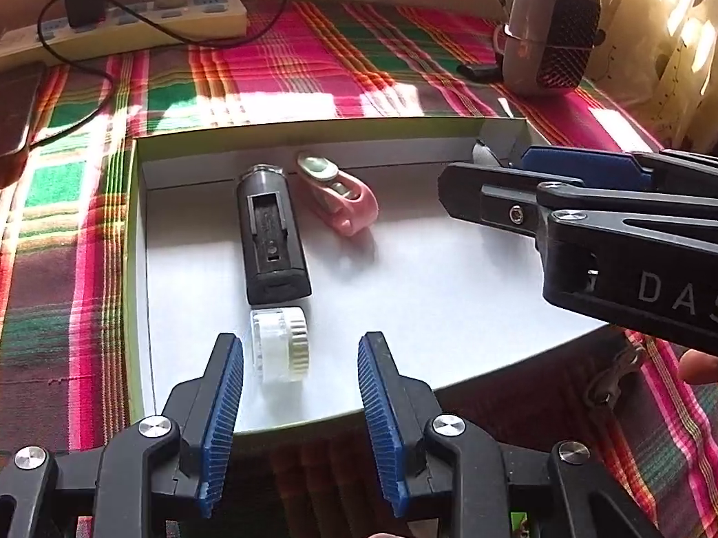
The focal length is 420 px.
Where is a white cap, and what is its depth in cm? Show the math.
Location: (281, 351)
Edge pixels: (277, 308), (283, 381)
Size in pixels = √((283 - 277)² + (381 - 308)²) = 73 px
True size ≈ 2.5 cm
Depth = focal length × true size / size in pixels = 420 × 2.5 / 73 = 14.4 cm
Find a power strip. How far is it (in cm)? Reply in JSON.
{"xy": [216, 16], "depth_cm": 34.9}
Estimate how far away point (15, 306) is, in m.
0.166
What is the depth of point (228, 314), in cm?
17.4
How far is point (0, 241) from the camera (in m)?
0.188
